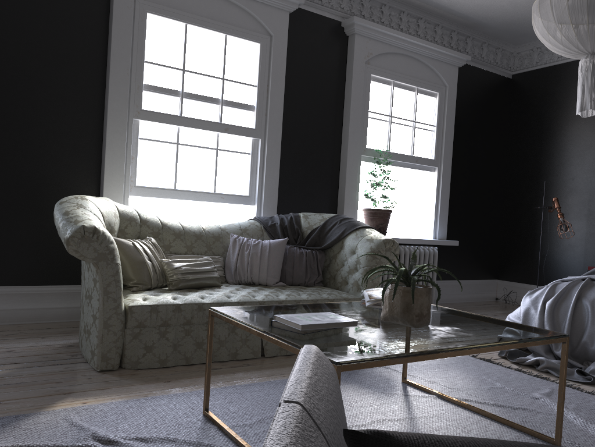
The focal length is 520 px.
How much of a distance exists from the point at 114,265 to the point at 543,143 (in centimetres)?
656

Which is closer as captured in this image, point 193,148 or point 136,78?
point 136,78

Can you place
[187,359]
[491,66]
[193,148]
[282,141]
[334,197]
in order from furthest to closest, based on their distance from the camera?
1. [491,66]
2. [334,197]
3. [282,141]
4. [193,148]
5. [187,359]

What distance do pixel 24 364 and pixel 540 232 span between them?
22.4 ft

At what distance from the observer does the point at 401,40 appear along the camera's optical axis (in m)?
6.46

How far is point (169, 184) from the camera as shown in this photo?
5127 mm

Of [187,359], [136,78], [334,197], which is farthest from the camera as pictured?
[334,197]

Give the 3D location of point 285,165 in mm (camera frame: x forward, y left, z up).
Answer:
(5873, 142, 777)

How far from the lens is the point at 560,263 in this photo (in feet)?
23.8

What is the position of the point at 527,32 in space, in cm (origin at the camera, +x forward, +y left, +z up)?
(730, -326, 284)

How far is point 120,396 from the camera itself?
9.46 ft

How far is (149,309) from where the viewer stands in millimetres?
3444

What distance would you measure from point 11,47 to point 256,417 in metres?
3.74

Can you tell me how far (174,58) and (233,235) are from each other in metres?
1.85

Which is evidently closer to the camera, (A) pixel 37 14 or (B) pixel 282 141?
(A) pixel 37 14

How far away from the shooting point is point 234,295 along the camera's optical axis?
391 centimetres

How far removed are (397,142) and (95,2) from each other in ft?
12.5

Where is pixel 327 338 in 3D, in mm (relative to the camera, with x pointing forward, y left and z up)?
(2117, -123, -429)

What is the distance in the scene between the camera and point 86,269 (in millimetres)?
3537

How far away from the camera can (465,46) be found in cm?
734

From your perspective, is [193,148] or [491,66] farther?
[491,66]

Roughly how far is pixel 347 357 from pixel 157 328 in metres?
2.01

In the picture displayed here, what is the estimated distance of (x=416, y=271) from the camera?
2555 millimetres
